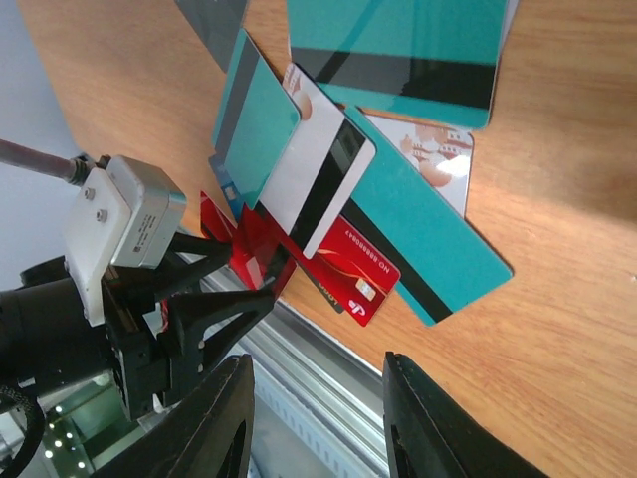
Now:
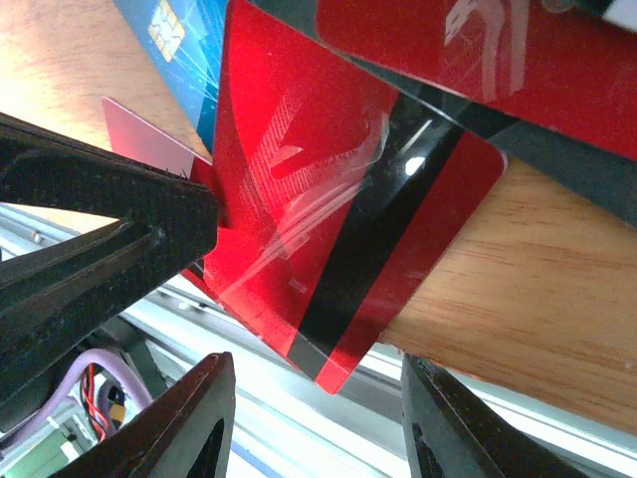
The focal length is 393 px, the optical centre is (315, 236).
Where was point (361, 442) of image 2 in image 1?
[281, 336]
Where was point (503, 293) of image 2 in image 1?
[306, 295]
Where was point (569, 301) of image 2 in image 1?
[316, 301]
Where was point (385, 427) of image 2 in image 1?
[289, 332]
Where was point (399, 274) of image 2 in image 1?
[286, 283]
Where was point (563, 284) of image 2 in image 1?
[315, 297]
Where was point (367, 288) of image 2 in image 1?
[279, 284]
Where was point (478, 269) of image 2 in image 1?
[301, 288]
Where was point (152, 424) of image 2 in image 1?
on the gripper
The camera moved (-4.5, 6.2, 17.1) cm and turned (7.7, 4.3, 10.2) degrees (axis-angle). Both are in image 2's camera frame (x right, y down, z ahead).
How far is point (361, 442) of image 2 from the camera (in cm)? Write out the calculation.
In image 1: (281, 336)
Lens distortion: small
Corrected for the turn = (281, 336) rotated by (-7.7, -4.3, -10.2) degrees = (273, 403)
Disparity in x = 273 - 361 = -88 px
Pixels from centre = 273 - 315 = -42 px
Depth = (focal length * move right - pixels from centre * move ahead) / disparity = (393 * (-4.5) - (-42) * 17.1) / (-88) = (-1768.5 - (-718.2)) / (-88) = -1050.3 / (-88) = 11.9 cm
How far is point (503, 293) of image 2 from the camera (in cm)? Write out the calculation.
In image 1: (306, 295)
Lens distortion: small
Corrected for the turn = (306, 295) rotated by (-7.7, -4.3, -10.2) degrees = (292, 354)
Disparity in x = 292 - 503 = -211 px
Pixels from centre = 292 - 315 = -23 px
Depth = (focal length * move right - pixels from centre * move ahead) / disparity = (393 * (-4.5) - (-23) * 17.1) / (-211) = (-1768.5 - (-393.3)) / (-211) = -1375.2 / (-211) = 6.5 cm
